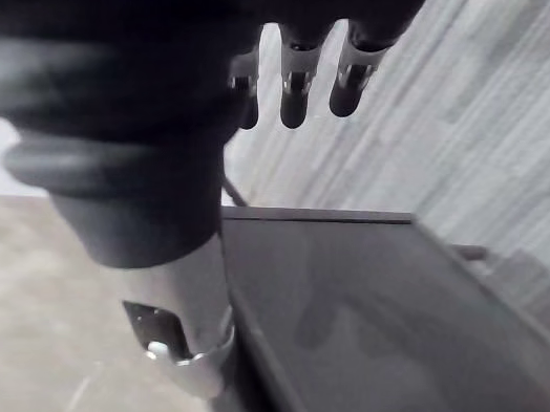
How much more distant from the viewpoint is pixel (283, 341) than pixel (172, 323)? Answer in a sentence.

Pixel (283, 341) is farther from the camera than pixel (172, 323) by 0.04 m.

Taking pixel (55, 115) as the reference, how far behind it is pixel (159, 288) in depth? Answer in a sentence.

The additional distance from the camera to pixel (159, 288), beyond pixel (55, 115), is 0.02 m.

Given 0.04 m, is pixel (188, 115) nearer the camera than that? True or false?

false

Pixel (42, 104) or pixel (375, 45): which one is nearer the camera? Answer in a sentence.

Between pixel (42, 104) and pixel (375, 45), the one more in the foreground is pixel (42, 104).

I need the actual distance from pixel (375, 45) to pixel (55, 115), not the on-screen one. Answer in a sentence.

A straight line from pixel (375, 45) to pixel (55, 115) would be 0.10 m long.

